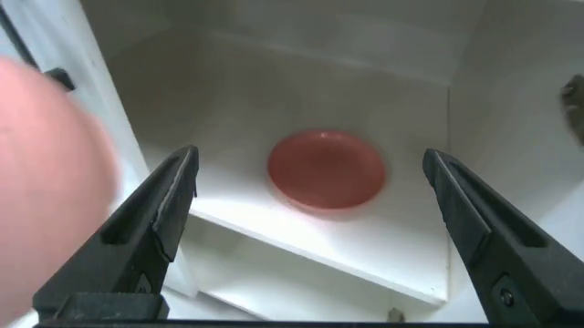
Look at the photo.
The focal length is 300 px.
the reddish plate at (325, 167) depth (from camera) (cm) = 46
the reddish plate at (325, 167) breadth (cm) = 17
